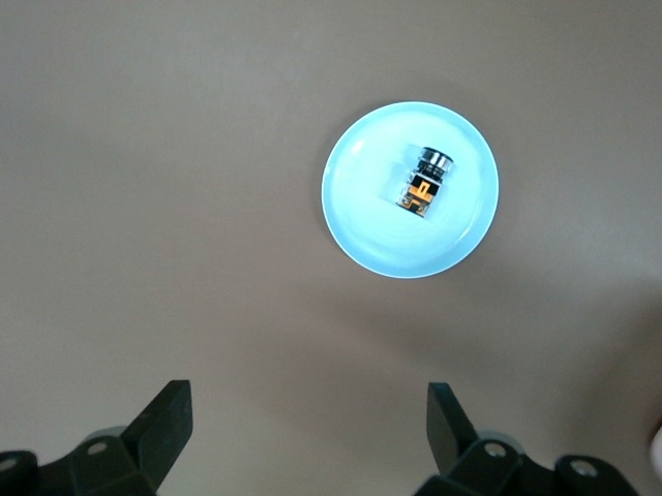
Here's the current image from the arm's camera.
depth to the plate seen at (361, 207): 44.3 centimeters
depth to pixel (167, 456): 12.9 centimeters
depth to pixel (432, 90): 41.6 centimeters
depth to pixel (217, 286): 47.5 centimeters
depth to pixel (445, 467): 12.1 centimeters
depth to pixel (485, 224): 42.6 centimeters
